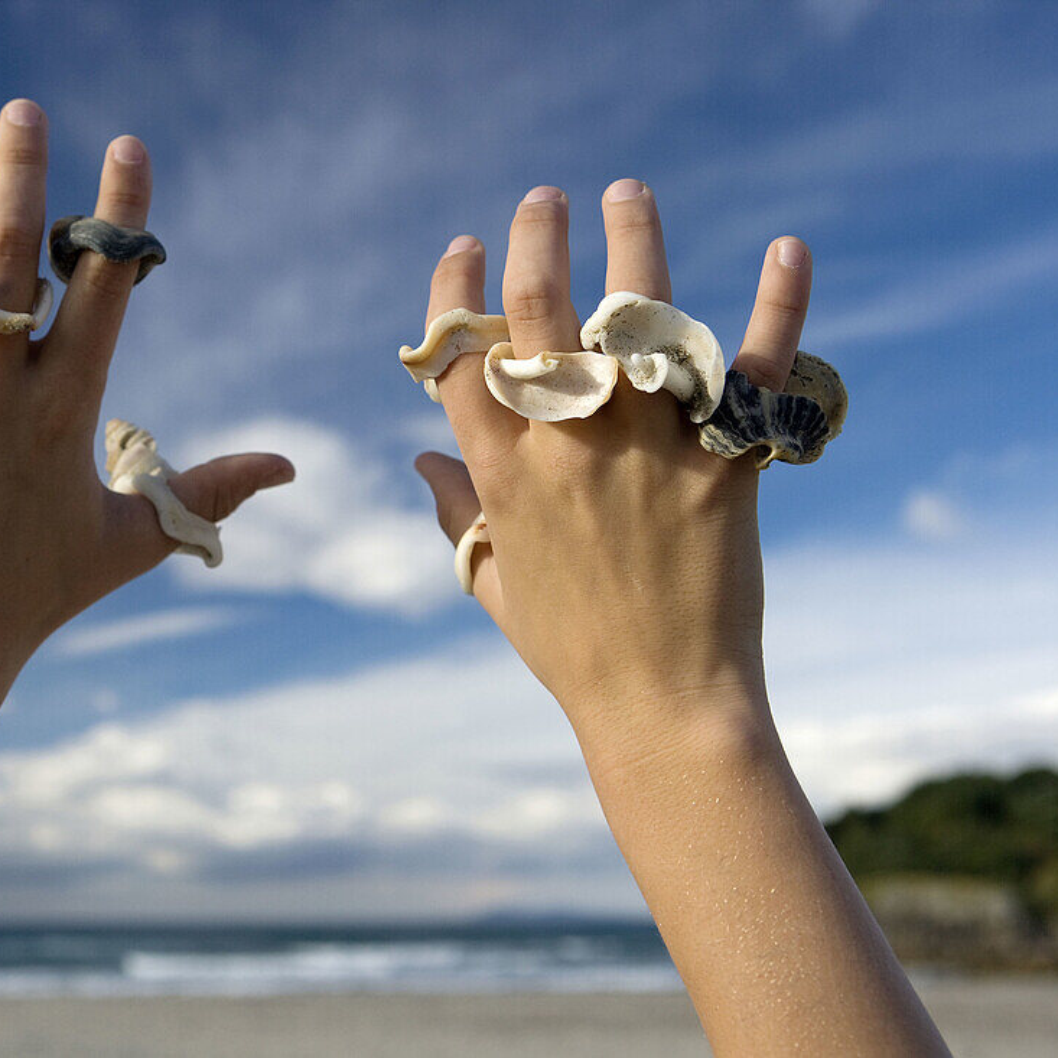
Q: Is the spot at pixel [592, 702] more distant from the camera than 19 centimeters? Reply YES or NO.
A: YES
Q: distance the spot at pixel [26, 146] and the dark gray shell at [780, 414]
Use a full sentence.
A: distance from the spot at pixel [26, 146] to the dark gray shell at [780, 414] is roughly 25.3 centimeters
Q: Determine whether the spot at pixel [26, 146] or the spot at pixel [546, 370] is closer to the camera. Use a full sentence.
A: Between the spot at pixel [546, 370] and the spot at pixel [26, 146], the nearer to the camera turns out to be the spot at pixel [546, 370].
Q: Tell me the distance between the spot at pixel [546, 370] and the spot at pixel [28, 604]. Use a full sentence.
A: The spot at pixel [546, 370] and the spot at pixel [28, 604] sit about 17.7 centimeters from each other.
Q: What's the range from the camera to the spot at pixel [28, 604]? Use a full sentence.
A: The image puts the spot at pixel [28, 604] at a depth of 43.8 centimeters.
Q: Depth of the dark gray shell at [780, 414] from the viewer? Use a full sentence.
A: From the lens, the dark gray shell at [780, 414] is about 39.1 centimeters away.
